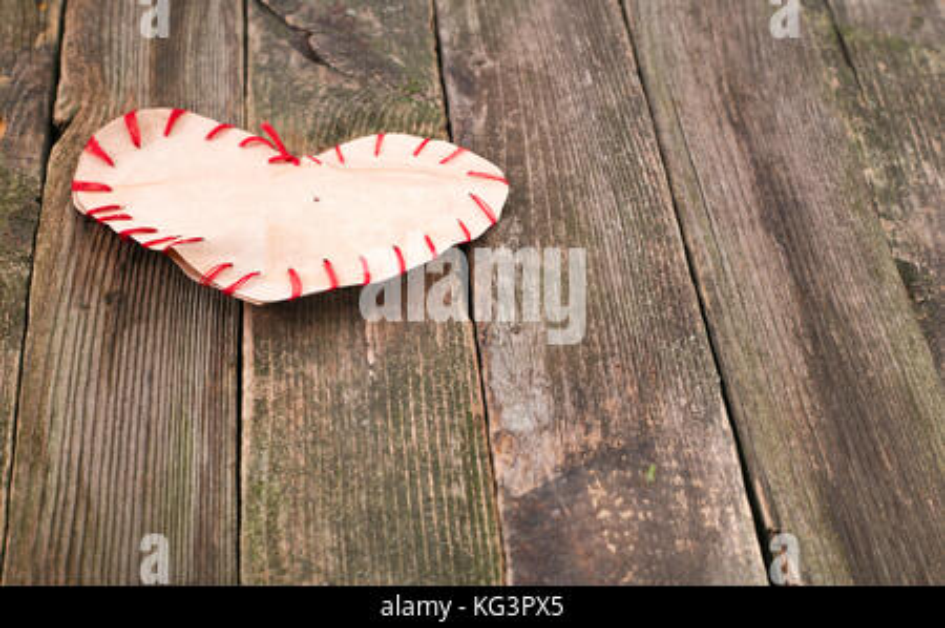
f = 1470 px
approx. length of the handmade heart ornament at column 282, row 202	19.5 cm
